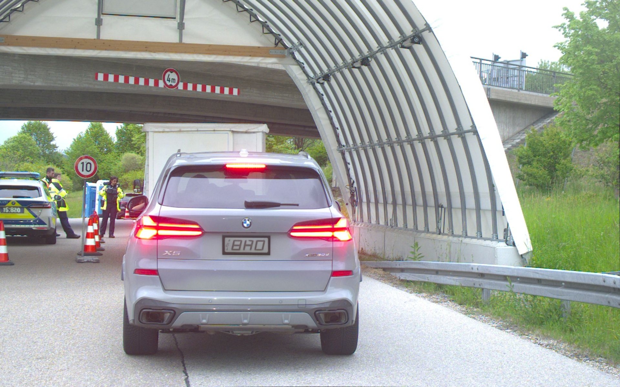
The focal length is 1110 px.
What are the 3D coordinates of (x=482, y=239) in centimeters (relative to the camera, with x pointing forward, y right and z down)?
(1869, 294, 83)

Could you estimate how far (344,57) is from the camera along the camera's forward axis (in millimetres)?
23711

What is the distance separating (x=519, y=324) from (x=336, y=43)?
12.2 meters

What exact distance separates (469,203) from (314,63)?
7.85 m

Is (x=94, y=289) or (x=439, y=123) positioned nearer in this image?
(x=94, y=289)

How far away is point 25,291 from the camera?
1462 cm

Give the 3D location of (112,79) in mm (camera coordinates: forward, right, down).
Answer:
(37754, -6653, -3723)

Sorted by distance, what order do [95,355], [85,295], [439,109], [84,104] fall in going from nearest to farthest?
[95,355] < [85,295] < [439,109] < [84,104]

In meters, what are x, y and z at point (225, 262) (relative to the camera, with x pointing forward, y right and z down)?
(8.53, -0.64, 0.56)

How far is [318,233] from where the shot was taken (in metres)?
8.63

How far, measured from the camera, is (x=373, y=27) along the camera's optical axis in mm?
20623

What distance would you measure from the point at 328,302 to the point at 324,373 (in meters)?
0.60

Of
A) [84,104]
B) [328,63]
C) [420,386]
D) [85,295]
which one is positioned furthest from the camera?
[84,104]

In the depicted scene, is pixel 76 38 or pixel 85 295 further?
pixel 76 38

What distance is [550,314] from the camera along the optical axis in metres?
12.0

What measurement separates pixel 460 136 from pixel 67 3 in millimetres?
10940

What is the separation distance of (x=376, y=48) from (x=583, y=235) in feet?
19.3

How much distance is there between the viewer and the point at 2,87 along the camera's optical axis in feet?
119

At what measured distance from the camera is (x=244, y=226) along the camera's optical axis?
851cm

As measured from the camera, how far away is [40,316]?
1200 centimetres

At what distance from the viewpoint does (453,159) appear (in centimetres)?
1971

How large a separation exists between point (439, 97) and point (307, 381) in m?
11.4

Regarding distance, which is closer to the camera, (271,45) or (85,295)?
(85,295)
